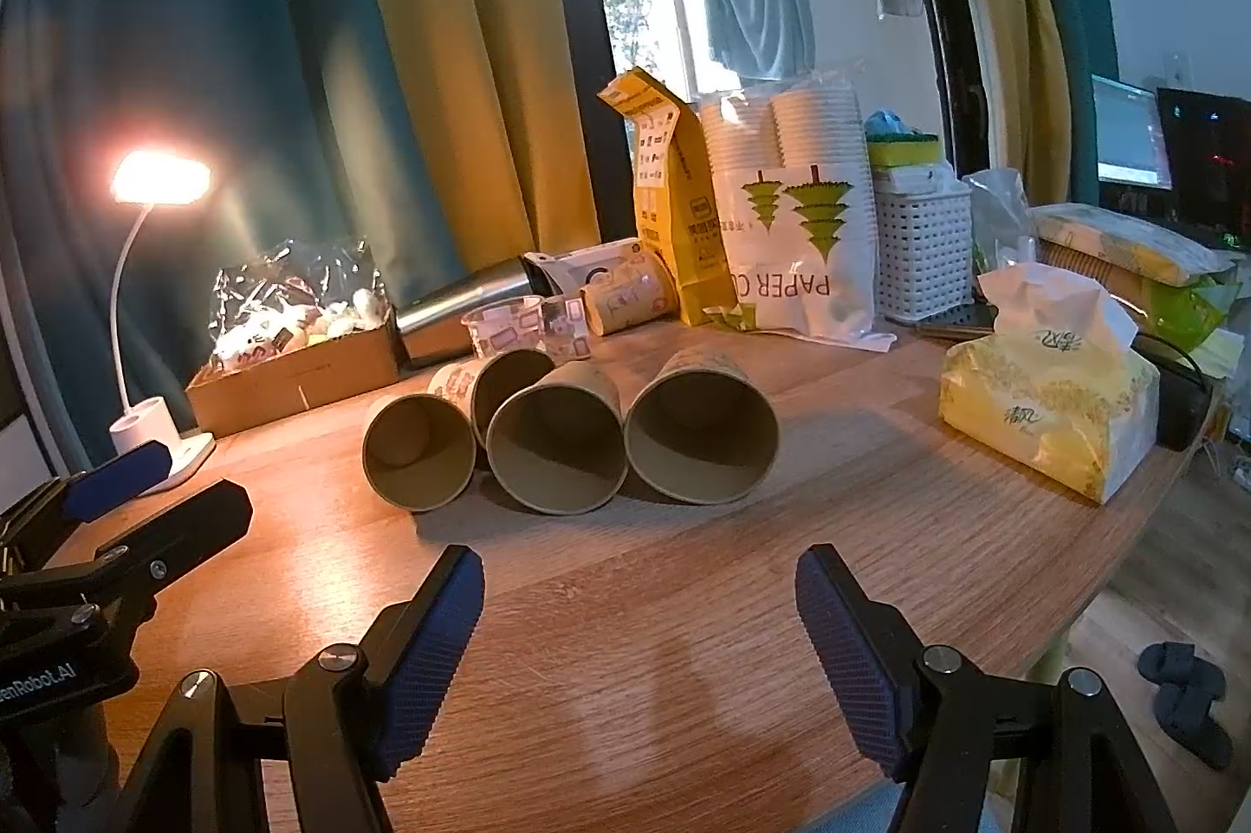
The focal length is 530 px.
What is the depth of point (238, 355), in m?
0.431
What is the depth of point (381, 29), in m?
0.386
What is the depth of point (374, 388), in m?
0.511
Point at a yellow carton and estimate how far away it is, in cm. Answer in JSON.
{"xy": [673, 190], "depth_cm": 46.5}
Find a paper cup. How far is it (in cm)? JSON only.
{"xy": [702, 437], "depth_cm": 29.9}
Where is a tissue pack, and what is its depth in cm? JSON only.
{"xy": [1068, 406], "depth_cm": 20.3}
